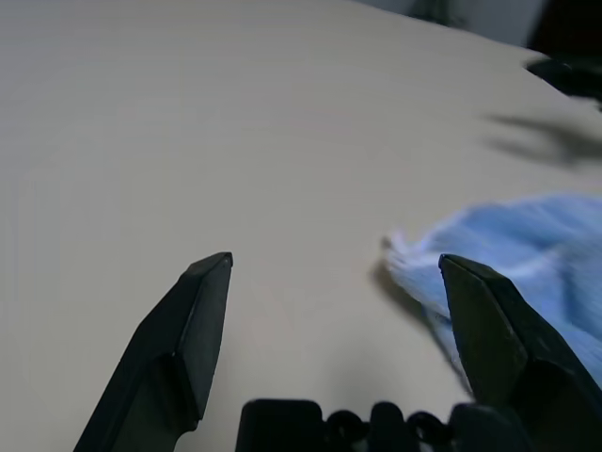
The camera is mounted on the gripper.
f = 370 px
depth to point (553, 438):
7.1 cm
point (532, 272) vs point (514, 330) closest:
point (514, 330)
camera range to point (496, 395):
8.1 cm
